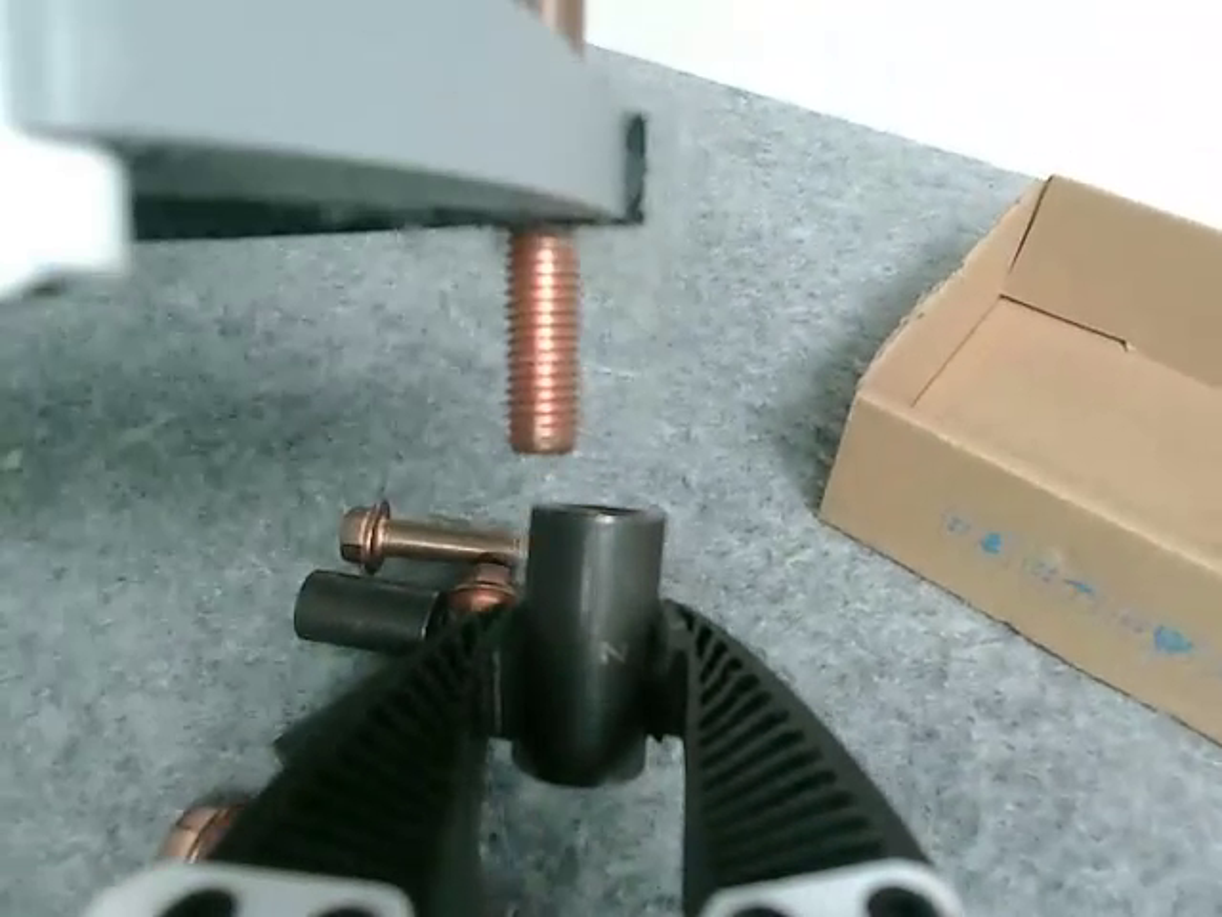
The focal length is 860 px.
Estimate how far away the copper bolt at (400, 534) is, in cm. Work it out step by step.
Real size ≈ 4.0 cm
Endpoints: (340, 538), (494, 530)
Apparent size = sqrt((494 - 340)^2 + (538 - 530)^2) = 154 px
Distance from the camera = focal length * real size / apparent size = 860 * 4.0 / 154 = 22.3 cm
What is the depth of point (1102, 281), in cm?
31.3
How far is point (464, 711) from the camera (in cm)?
10.0
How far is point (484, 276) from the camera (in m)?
0.332
